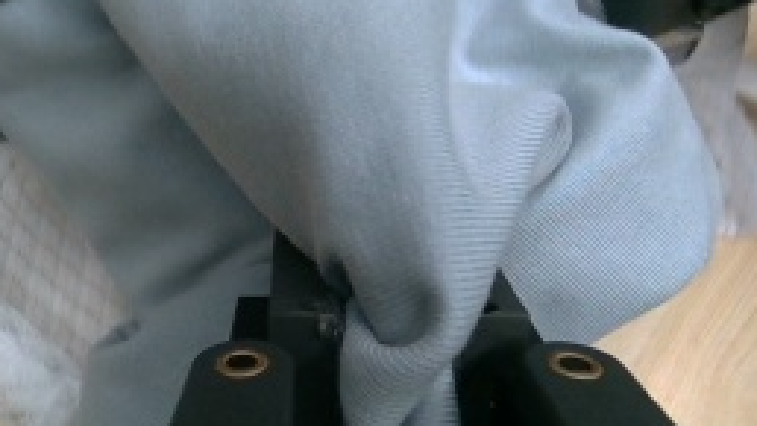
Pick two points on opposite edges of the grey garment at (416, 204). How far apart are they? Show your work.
True size ≈ 11.9 cm
Endpoints: (125, 284), (697, 128)
Size in pixels = √((697 − 125)² + (284 − 128)²) = 593 px
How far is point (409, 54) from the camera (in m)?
0.080
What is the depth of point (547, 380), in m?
0.068
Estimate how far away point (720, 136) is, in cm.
22.2
